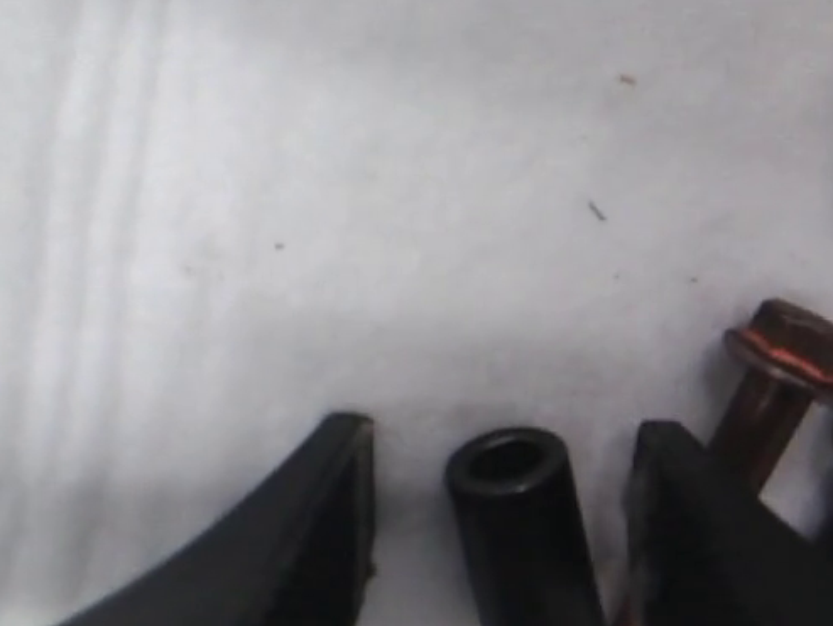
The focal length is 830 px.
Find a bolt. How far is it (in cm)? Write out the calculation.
Position in the image: (801, 359)
Edges: (725, 334), (803, 414)
Span in the image = √((803 - 725)² + (414 - 334)²) = 112 px
True span ≈ 1.7 cm
Depth = focal length × true span / span in the image = 830 × 1.7 / 112 = 12.6 cm
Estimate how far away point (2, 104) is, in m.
0.101
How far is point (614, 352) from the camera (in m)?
0.126
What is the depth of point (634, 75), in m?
0.117
